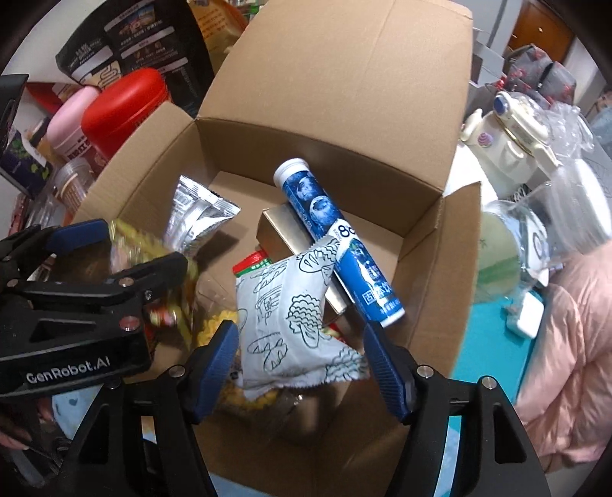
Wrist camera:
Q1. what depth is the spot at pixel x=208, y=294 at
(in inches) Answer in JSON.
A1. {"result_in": 8.5}

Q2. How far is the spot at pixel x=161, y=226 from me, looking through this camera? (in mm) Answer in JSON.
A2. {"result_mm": 205}

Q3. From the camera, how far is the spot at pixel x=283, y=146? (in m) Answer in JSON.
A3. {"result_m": 0.183}

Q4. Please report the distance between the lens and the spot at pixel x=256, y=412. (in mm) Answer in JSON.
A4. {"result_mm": 163}

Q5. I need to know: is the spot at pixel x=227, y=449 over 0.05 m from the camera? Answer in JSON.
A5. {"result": true}

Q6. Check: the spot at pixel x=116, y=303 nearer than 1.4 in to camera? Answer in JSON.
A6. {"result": false}

